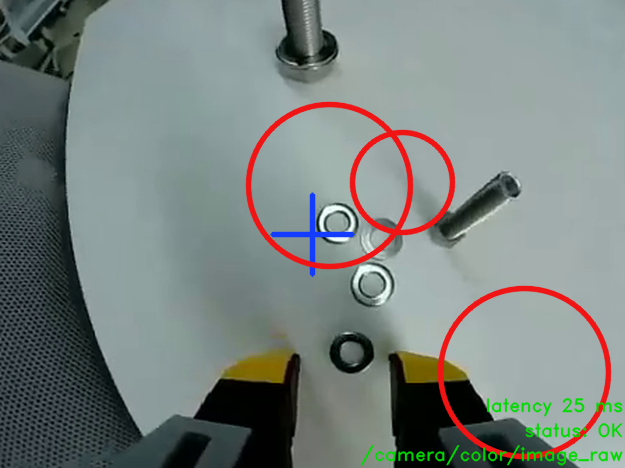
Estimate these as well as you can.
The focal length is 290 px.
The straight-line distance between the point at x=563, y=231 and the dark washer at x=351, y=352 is 14.0 cm.
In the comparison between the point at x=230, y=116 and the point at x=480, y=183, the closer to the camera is the point at x=480, y=183.
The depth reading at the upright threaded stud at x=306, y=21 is 12.1 cm.
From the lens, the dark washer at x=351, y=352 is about 12.6 cm away.
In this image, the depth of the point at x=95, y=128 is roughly 17.6 cm.
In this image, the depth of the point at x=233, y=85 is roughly 16.7 cm.
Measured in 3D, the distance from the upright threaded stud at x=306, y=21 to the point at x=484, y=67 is 12.8 cm.
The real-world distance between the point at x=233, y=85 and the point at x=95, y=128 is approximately 12.4 cm.
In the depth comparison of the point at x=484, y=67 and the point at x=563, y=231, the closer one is the point at x=563, y=231.
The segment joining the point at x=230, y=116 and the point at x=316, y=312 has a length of 12.1 cm.
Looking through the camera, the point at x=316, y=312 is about 13.2 cm away.
